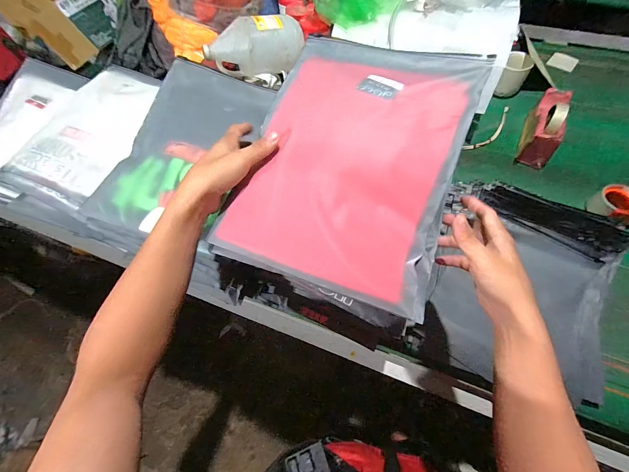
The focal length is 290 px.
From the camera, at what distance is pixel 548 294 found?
0.602 meters

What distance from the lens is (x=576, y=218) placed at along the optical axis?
610 millimetres

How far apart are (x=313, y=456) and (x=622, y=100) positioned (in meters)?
1.318

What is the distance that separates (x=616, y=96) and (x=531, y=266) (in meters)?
0.772

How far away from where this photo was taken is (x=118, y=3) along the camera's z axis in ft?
3.326

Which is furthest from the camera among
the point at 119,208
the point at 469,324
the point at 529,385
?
the point at 469,324

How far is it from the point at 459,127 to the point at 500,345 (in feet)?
0.857

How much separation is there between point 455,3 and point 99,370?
1.079 meters

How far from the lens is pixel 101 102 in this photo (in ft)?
2.021

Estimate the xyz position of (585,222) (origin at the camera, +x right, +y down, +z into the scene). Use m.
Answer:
(0.568, -0.029, 0.605)

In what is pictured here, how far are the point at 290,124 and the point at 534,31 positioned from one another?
1345 mm

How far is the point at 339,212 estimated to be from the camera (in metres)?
0.327

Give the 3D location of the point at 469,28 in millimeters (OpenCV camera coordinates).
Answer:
(395, -529, 738)

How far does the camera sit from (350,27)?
0.813 m

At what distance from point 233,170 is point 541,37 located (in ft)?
4.679

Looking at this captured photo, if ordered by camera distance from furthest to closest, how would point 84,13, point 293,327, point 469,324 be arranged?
point 84,13 → point 293,327 → point 469,324

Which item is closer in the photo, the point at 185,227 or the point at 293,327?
the point at 185,227

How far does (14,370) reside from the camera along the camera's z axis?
145.8 cm

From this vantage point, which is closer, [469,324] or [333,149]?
[333,149]

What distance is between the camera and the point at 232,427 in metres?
1.255

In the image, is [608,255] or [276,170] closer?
[276,170]

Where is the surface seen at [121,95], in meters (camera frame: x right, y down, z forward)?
(-0.429, -0.310, 0.641)

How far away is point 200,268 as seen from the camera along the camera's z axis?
46.7 centimetres
